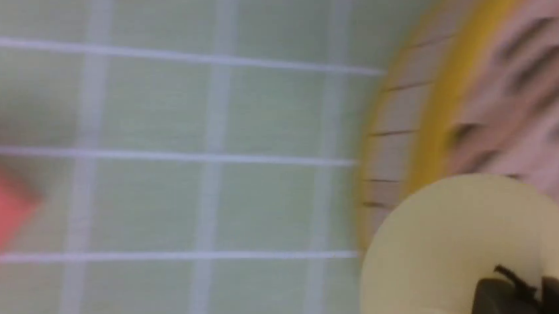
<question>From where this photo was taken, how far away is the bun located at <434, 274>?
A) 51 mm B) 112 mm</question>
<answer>B) 112 mm</answer>
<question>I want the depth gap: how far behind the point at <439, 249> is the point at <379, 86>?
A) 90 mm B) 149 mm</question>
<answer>B) 149 mm</answer>
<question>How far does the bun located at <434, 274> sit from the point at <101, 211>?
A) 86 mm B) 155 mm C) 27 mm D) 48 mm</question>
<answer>B) 155 mm</answer>
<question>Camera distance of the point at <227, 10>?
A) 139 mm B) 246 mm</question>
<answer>B) 246 mm</answer>
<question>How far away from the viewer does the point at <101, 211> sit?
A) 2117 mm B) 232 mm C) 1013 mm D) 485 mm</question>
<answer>B) 232 mm</answer>
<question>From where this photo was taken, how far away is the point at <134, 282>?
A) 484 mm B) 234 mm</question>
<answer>B) 234 mm</answer>
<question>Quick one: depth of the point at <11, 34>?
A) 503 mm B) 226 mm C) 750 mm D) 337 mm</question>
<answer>B) 226 mm</answer>
